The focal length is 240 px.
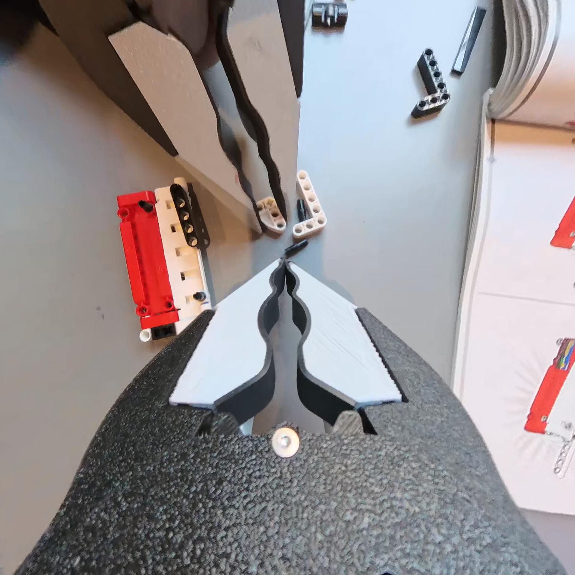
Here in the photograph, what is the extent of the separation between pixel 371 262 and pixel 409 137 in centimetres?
9.1

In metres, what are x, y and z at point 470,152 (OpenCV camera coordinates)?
(0.126, -0.093, 0.166)

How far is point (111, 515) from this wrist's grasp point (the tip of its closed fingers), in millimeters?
127

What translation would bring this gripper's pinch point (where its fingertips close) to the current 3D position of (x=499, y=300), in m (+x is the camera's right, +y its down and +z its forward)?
(0.140, 0.022, 0.006)

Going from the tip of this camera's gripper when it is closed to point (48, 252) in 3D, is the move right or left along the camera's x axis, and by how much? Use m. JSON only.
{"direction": "left", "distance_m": 0.162}

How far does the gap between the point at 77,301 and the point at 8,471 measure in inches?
4.64

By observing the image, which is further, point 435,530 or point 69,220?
point 69,220

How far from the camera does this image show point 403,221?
0.164m

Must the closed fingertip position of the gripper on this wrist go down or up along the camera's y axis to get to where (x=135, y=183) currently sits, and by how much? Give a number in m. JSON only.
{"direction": "up", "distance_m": 0.058}

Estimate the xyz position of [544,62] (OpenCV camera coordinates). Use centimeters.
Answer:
(13.5, -11.9, 12.7)

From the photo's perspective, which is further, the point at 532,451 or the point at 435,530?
the point at 532,451

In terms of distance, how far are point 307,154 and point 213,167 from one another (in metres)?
0.076

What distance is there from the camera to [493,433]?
156mm

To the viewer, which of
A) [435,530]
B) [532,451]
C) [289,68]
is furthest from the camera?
[532,451]

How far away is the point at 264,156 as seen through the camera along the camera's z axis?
0.430ft

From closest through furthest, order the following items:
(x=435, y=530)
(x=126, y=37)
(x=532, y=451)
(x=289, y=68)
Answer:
(x=435, y=530) → (x=126, y=37) → (x=289, y=68) → (x=532, y=451)

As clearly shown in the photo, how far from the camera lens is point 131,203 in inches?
6.15

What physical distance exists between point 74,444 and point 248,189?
20.4cm

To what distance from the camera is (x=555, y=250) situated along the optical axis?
15.6 cm

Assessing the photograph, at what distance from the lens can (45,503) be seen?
15.6cm

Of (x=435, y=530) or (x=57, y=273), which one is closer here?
(x=435, y=530)

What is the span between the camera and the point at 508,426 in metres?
0.156

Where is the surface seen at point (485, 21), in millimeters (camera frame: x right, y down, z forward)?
(138, -187, 169)

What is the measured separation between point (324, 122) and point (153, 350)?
7.65 inches

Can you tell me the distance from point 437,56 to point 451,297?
16.8cm

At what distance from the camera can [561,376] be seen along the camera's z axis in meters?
0.157

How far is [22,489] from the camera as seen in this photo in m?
0.156
